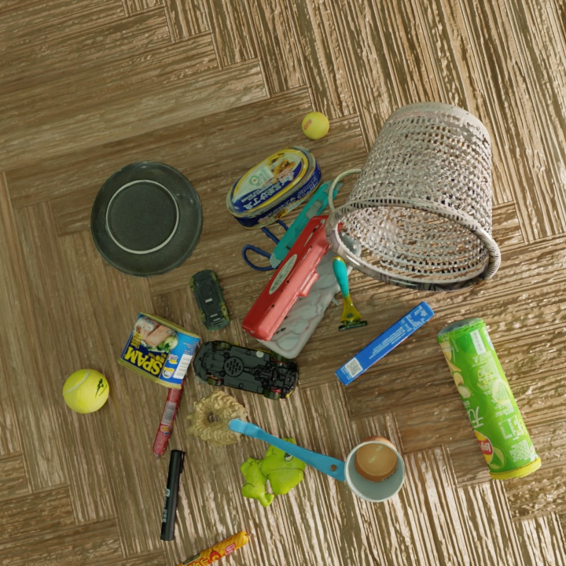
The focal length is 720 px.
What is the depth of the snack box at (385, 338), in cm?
101.3
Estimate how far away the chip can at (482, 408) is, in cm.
99.9
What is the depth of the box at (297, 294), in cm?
102.8
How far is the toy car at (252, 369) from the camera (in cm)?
105.5
